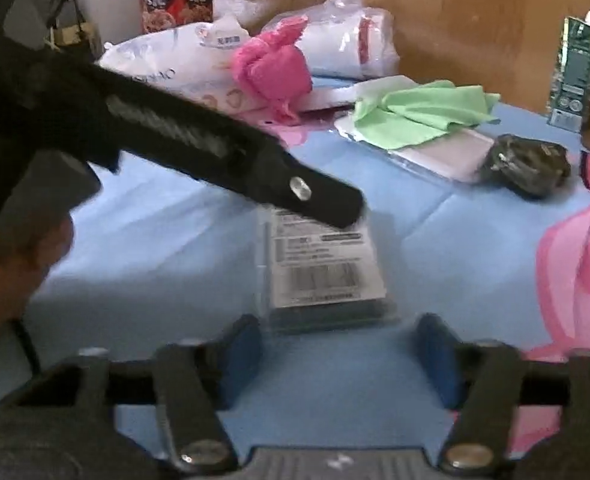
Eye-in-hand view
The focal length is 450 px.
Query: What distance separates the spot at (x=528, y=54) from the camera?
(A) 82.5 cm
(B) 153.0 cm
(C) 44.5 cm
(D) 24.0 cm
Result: C
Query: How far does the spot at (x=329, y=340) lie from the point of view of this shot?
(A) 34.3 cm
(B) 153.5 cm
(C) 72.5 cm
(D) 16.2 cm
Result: D
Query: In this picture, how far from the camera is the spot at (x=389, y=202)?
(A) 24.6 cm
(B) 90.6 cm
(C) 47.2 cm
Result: A
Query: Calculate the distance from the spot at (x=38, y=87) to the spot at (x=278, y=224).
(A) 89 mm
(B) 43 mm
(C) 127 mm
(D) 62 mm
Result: C
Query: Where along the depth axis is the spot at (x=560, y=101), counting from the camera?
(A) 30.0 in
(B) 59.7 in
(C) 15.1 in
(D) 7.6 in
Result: C
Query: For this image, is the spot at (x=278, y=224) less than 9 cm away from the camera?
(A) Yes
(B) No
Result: B
